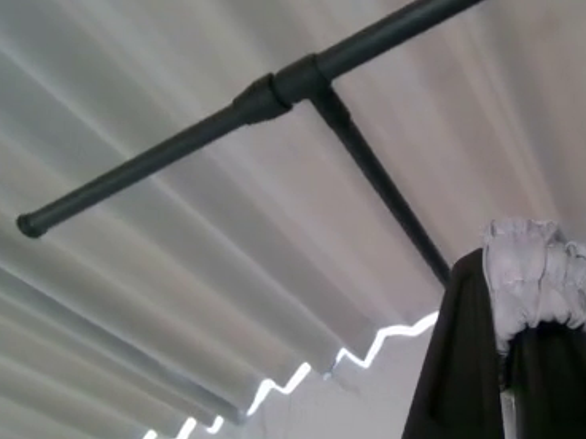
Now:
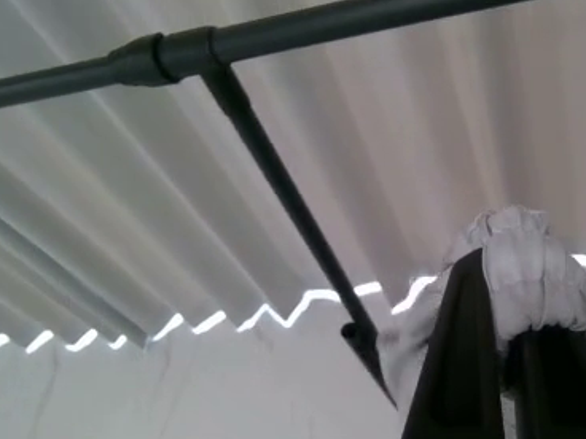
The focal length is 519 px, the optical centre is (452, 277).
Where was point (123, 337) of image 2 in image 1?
[219, 419]
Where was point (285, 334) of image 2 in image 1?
[366, 375]
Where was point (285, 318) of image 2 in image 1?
[363, 359]
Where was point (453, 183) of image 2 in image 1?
[497, 191]
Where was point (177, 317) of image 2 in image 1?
[266, 383]
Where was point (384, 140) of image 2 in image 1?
[425, 167]
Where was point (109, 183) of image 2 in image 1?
[186, 270]
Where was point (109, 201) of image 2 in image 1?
[188, 287]
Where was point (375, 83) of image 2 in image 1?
[407, 115]
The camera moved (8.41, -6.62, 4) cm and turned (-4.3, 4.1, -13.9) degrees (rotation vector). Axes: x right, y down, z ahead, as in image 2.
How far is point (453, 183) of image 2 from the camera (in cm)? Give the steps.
Match in image 1: (497, 191)
Lens distortion: small
Without the rotation = (497, 191) rotated by (4.3, -4.1, 13.9) degrees = (485, 160)
Parallax in x = 485 - 453 = 32 px
Pixels from centre = 485 - 452 = 33 px
Depth = (focal length * move right - pixels from centre * move ahead) / parallax = (519 * 8.41 - 33 * 4) / 32 = (4364.79 - 132) / 32 = 4232.79 / 32 = 132.3 cm
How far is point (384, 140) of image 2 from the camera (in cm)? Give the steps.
Match in image 1: (425, 167)
Lens distortion: small
Without the rotation = (425, 167) rotated by (4.3, -4.1, 13.9) degrees = (420, 117)
Parallax in x = 420 - 384 = 36 px
Pixels from centre = 420 - 452 = -32 px
Depth = (focal length * move right - pixels from centre * move ahead) / parallax = (519 * 8.41 - (-32) * 4) / 36 = (4364.79 - (-128)) / 36 = 4492.79 / 36 = 124.8 cm
